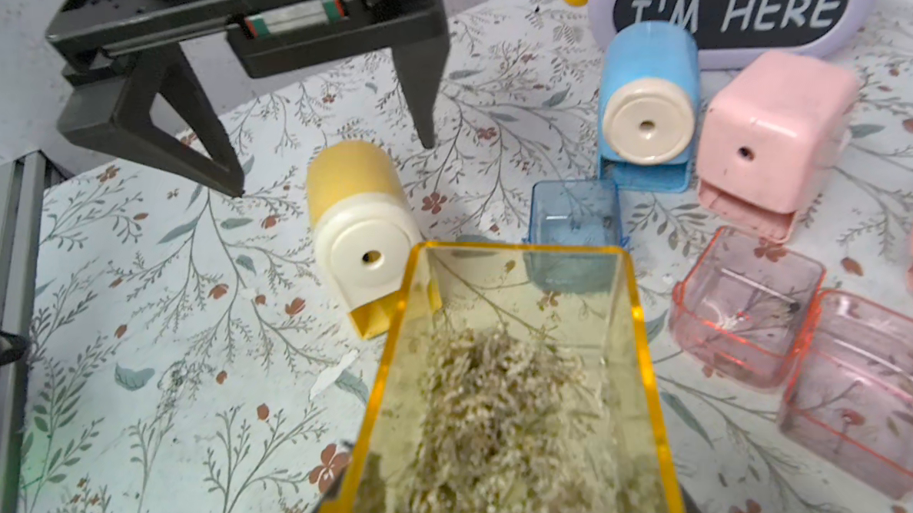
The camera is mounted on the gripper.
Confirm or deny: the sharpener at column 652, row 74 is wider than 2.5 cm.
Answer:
yes
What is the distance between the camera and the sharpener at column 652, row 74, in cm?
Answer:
27.2
